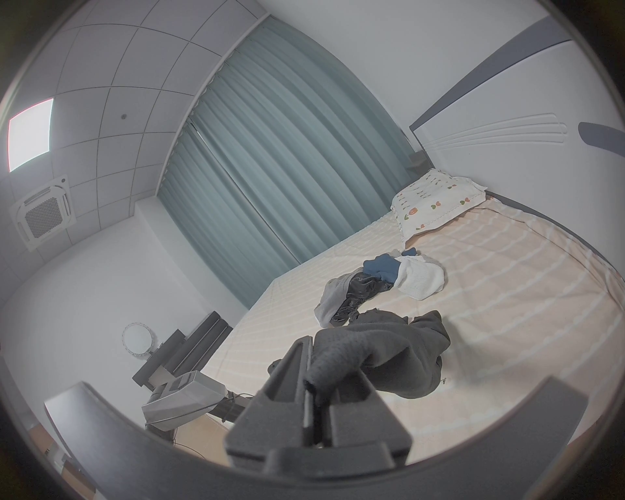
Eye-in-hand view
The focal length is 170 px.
Nearer to camera: the spot at <393, 129>, or the spot at <231, 205>?
=> The spot at <393, 129>
Would you say the spot at <270, 288> or the spot at <440, 288> is farther from the camera?
=> The spot at <270, 288>
camera to the spot at <201, 246> distance pls
Don't use digits.
=> Two hundred fifty-six centimetres
Judge whether the spot at <185, 363> lies more than 92 centimetres away from the camera.
=> Yes
In this picture, how far from the camera is the spot at <258, 130>? Don't use digits.
=> One hundred fifty centimetres
Say how far the spot at <270, 288> is from the spot at <185, 363>. Don't use digits.
=> One hundred seventy-seven centimetres
Taking depth into account, what's the distance between the spot at <258, 130> and the spot at <440, 288>? Don't use digits.
=> Two hundred centimetres
Could you work out the distance between the spot at <393, 129> and the spot at <201, 246>? Don't use digits.
=> Three hundred ten centimetres
